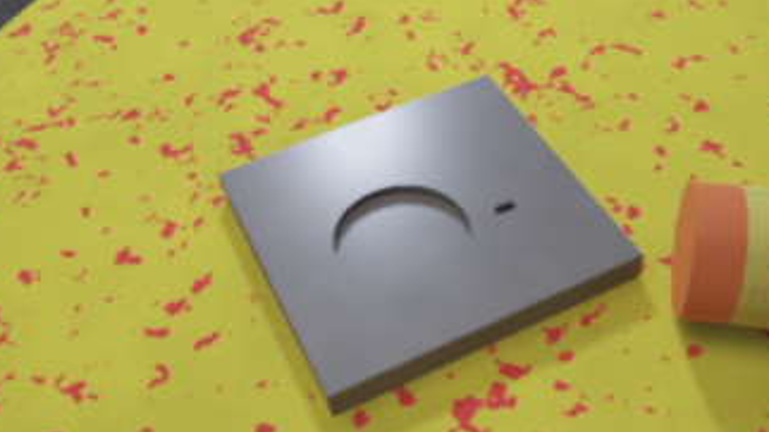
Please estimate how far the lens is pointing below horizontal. about 49 degrees
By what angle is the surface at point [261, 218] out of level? about 0 degrees
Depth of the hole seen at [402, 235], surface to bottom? about 5 mm
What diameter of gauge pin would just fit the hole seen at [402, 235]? about 48 mm
